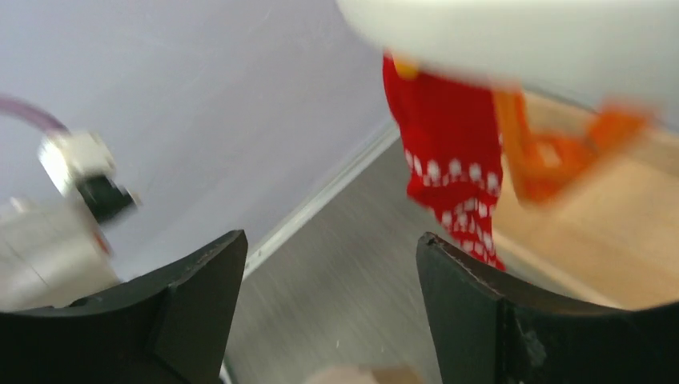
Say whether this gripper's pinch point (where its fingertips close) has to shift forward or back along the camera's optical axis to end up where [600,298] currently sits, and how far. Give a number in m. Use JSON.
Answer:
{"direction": "forward", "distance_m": 0.214}

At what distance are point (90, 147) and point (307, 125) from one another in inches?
20.91

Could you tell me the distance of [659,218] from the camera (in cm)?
41.9

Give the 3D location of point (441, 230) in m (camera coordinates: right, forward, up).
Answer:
(0.164, 0.535, -0.053)

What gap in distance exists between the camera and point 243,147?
602 millimetres

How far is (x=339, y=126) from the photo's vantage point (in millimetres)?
693

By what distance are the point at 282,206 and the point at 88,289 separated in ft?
2.016

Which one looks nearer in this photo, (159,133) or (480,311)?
(480,311)

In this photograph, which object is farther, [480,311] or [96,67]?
[96,67]

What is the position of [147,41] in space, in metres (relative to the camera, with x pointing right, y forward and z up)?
(-0.242, 0.442, 0.200)

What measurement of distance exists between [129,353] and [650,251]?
1.757 feet

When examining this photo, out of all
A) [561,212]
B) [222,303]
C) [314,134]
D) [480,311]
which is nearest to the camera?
[480,311]

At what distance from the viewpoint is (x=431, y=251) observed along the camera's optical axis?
12.9 cm

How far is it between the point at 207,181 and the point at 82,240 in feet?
1.680

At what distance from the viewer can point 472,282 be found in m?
0.091

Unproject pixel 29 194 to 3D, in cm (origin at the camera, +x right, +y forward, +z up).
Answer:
(-41.4, 46.3, 0.2)

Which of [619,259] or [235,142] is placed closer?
[619,259]

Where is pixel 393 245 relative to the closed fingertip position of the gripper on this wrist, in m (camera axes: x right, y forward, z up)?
(0.097, 0.408, -0.060)

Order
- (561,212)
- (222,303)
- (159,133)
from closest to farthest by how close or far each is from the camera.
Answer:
(222,303) → (561,212) → (159,133)

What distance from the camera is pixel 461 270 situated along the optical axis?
0.324 feet

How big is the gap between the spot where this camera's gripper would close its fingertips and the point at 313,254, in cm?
47.2

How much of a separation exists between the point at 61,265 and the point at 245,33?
475 mm

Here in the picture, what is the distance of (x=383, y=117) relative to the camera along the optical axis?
0.745 m

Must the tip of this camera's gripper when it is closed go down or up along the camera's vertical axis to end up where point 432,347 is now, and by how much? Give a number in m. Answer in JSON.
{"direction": "down", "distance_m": 0.183}

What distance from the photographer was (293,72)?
1.891ft

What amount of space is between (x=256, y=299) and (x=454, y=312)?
0.561 meters

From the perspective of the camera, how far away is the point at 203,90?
0.514 meters
